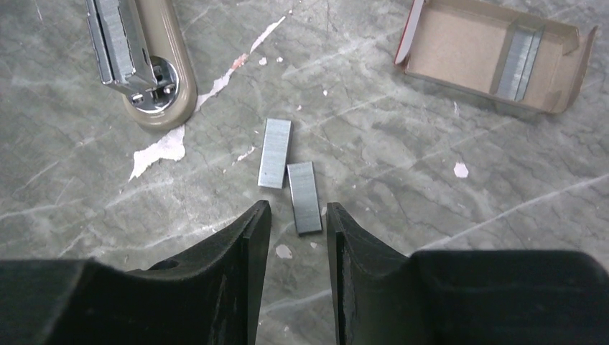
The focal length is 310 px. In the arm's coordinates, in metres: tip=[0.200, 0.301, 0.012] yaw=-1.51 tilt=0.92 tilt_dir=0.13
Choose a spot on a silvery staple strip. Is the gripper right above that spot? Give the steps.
Silvery staple strip: at (278, 132)
Going straight down, the gripper lands at: (299, 209)
Offset right in the image ≈ -0.011 m
Offset up in the image ≈ 0.038 m
Image right, in the arm's axes = (cos(yaw), sin(yaw)) = (cos(-1.51), sin(-1.51)) = (0.061, -0.998)
Image up, in the arm's axes = (-sin(yaw), cos(yaw)) = (0.998, 0.061)
Move = offset right · image right + offset up · image up = -0.011 · (0.061, -0.998) + 0.038 · (0.998, 0.061) = (0.037, 0.013) m
New position = tip + move = (0.200, 0.301) + (0.037, 0.013) = (0.237, 0.314) m
Distance to move = √(0.037² + 0.013²) = 0.039 m
Lined up (within 0.02 m)? 0.039 ≥ 0.02, so no
